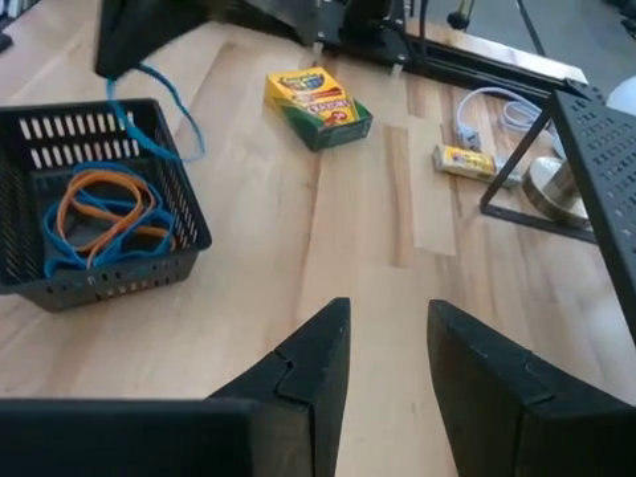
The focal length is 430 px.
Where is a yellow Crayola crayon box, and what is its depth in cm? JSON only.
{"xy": [329, 118], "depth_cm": 42.6}
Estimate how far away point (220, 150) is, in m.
0.398
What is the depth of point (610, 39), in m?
3.535
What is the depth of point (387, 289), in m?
0.351
